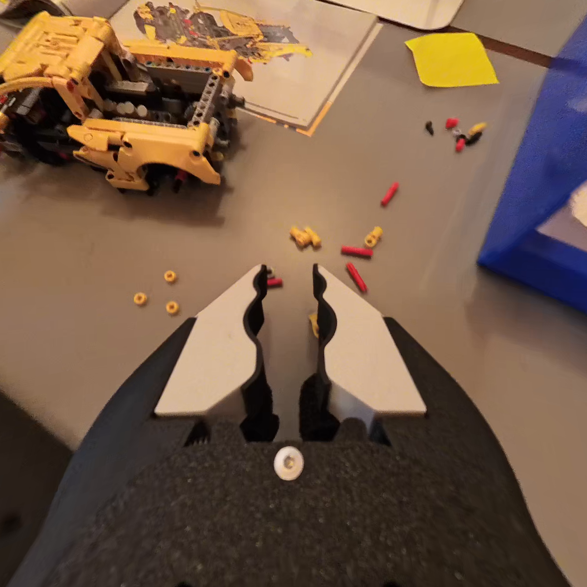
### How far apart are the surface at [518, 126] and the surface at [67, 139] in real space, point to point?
402 millimeters

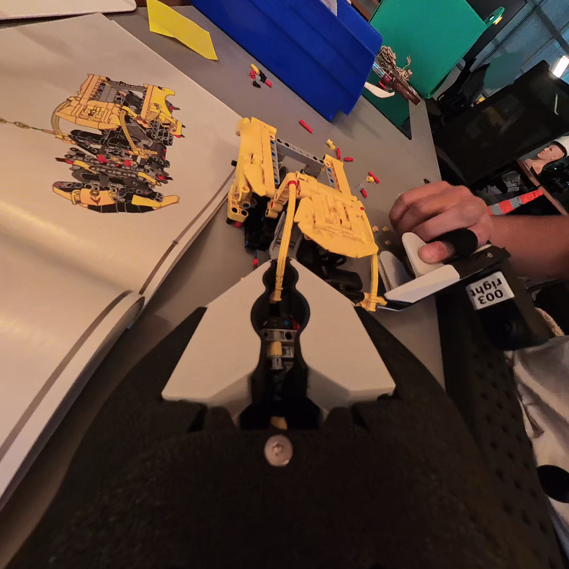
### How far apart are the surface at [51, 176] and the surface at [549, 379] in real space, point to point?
505 millimeters

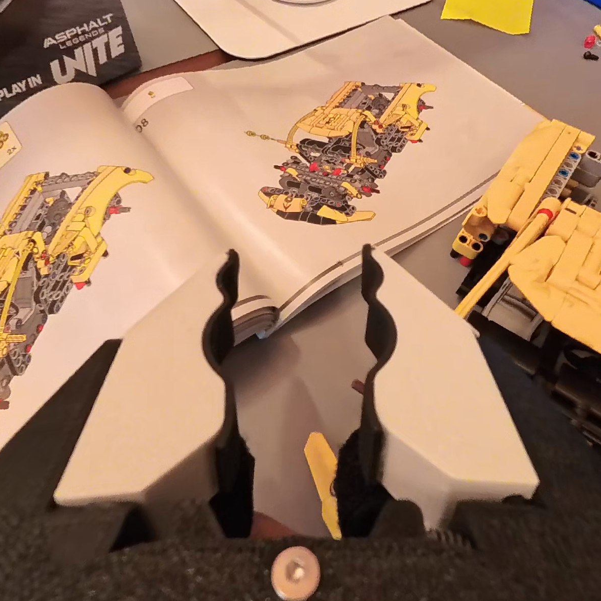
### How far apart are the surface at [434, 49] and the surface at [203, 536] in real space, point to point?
390 millimeters

